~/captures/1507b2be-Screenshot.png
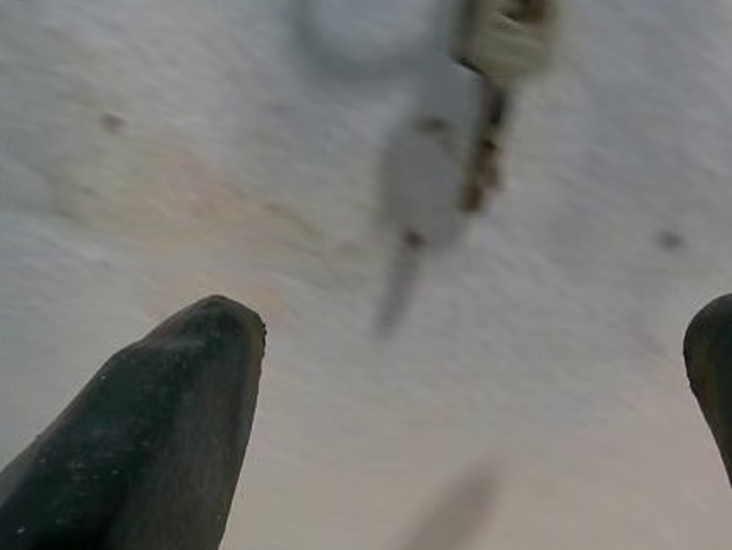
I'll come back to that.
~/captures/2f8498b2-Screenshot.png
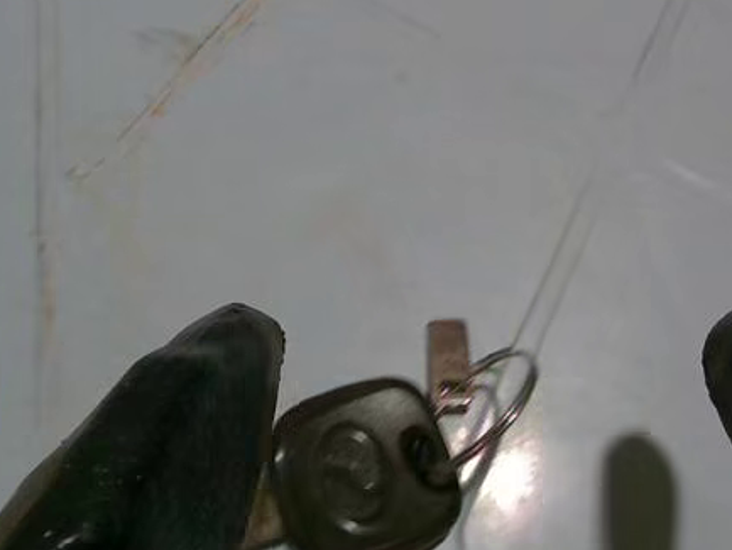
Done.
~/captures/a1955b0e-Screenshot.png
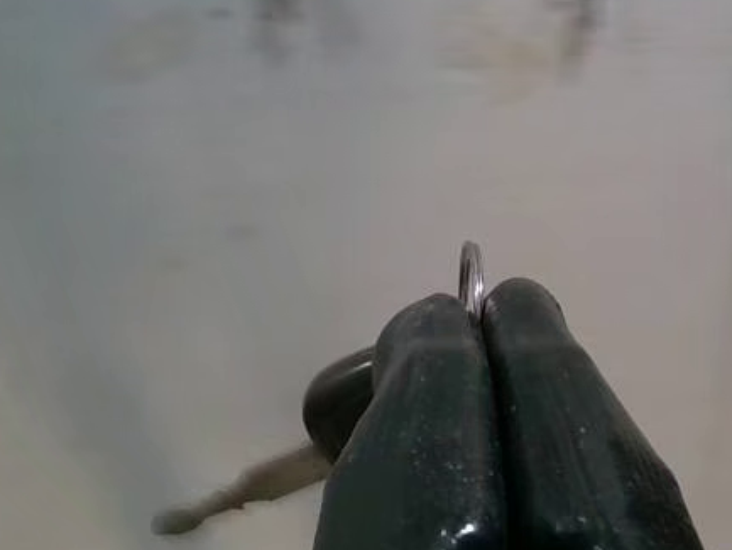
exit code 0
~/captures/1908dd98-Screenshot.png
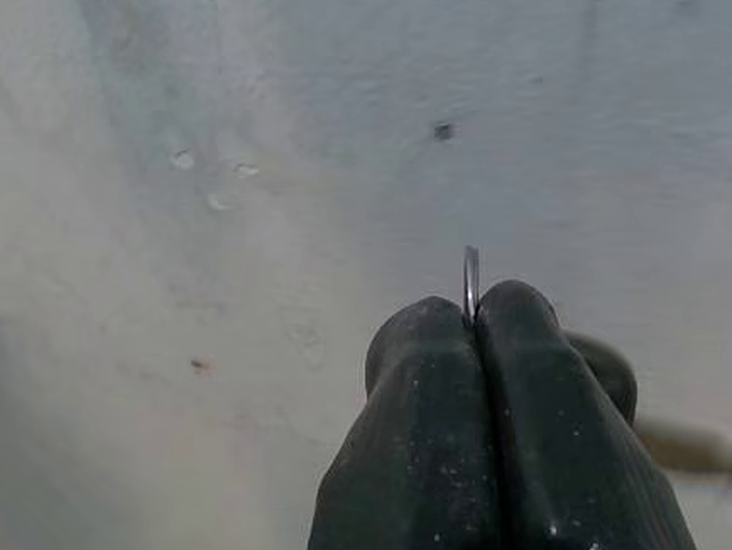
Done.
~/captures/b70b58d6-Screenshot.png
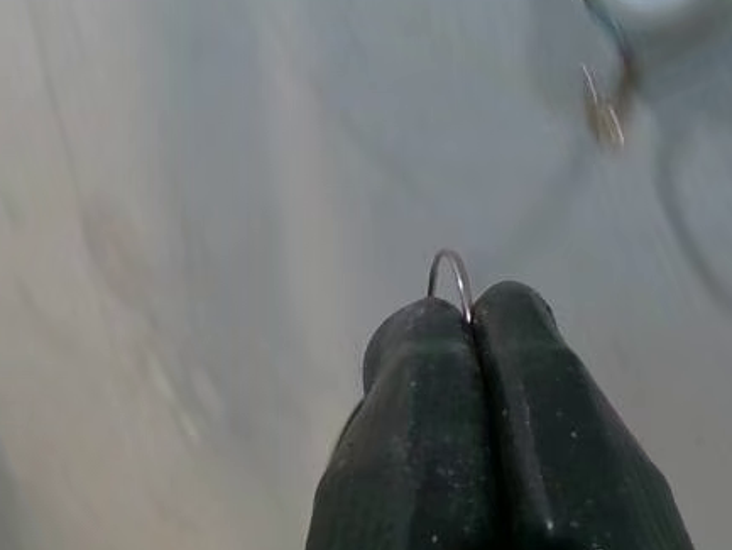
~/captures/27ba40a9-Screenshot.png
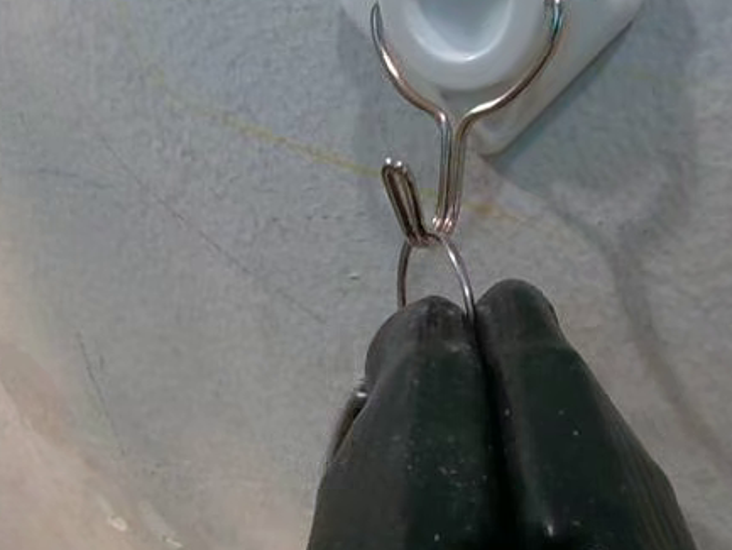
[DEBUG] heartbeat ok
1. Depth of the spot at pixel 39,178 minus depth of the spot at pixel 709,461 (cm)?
about 9.9 centimeters
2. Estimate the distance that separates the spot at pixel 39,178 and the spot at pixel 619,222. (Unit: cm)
about 17.0 centimeters
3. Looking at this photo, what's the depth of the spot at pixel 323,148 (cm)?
about 13.3 centimeters
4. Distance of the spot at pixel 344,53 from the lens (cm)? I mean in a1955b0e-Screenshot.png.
about 54.4 centimeters
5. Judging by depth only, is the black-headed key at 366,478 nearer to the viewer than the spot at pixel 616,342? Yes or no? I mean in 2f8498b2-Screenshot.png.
yes
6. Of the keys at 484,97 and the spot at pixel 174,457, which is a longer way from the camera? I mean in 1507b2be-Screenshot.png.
the keys at 484,97
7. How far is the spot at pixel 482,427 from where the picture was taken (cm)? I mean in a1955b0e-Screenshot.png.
about 6.4 centimeters
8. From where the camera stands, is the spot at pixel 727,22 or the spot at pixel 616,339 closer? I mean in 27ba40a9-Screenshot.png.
the spot at pixel 727,22
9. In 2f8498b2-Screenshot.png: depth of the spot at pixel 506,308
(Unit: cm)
about 14.9 centimeters
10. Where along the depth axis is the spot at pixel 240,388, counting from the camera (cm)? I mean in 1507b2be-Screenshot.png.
about 9.5 centimeters
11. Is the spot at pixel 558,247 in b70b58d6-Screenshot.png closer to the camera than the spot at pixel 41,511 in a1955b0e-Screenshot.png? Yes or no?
yes
